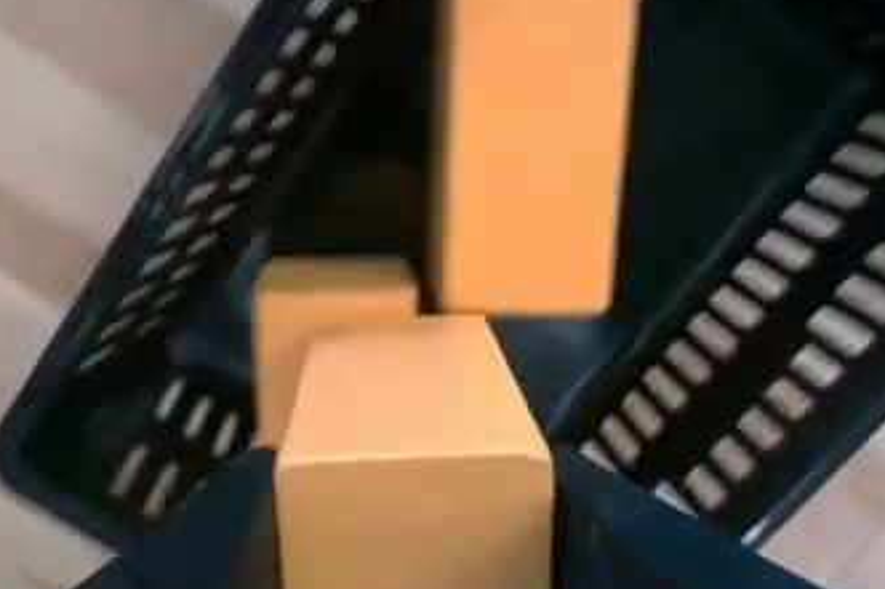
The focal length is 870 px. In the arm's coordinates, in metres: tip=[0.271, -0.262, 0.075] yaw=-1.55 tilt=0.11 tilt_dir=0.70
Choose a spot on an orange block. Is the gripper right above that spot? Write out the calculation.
Orange block: at (414, 494)
Going straight down, the gripper lands at: (415, 483)
Error right in the image ≈ -0.001 m
Error up in the image ≈ 0.007 m
Image right, in the arm's axes = (cos(yaw), sin(yaw)) = (cos(-1.55), sin(-1.55)) = (0.021, -1.000)
Image up, in the arm's axes = (-sin(yaw), cos(yaw)) = (1.000, 0.021)
Move = error right * image right + error up * image up = -0.001 * (0.021, -1.000) + 0.007 * (1.000, 0.021) = (0.007, 0.001) m
Goal = tip + move = (0.271, -0.262) + (0.007, 0.001) = (0.278, -0.261) m
Distance to move = sqrt(0.007^2 + 0.001^2) = 0.007 m
Lined up (within 0.02 m)? 0.007 < 0.02, so yes
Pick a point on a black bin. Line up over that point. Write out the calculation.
Black bin: at (185, 361)
Going straight down, the gripper lands at: (415, 483)
Error right in the image ≈ -0.048 m
Error up in the image ≈ -0.009 m, after correcting for the viewing angle (in raw pixels, the point is above the landing spot)
Image right, in the arm's axes = (cos(yaw), sin(yaw)) = (cos(-1.55), sin(-1.55)) = (0.021, -1.000)
Image up, in the arm's axes = (-sin(yaw), cos(yaw)) = (1.000, 0.021)
Move = error right * image right + error up * image up = -0.048 * (0.021, -1.000) + (-0.009) * (1.000, 0.021) = (-0.010, 0.048) m
Goal = tip + move = (0.271, -0.262) + (-0.010, 0.048) = (0.261, -0.214) m
Distance to move = sqrt((-0.010)^2 + 0.048^2) = 0.049 m
Lined up before moving (within 0.02 m)? 0.049 >= 0.02, so no
